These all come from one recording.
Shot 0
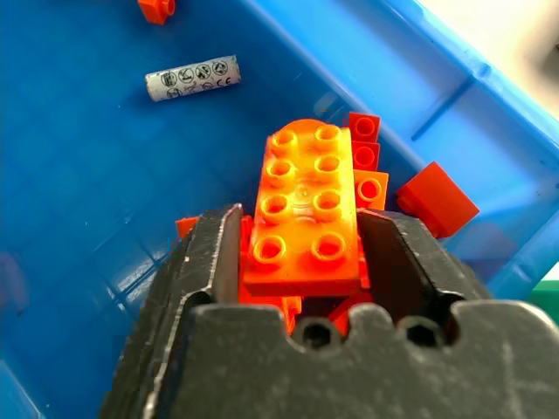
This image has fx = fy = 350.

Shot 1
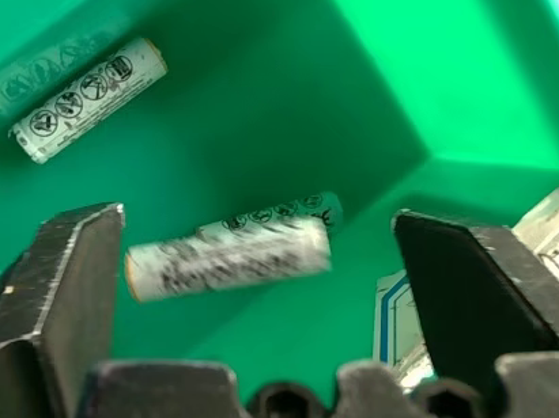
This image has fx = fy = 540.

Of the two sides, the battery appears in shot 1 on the left.
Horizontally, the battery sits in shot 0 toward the left.
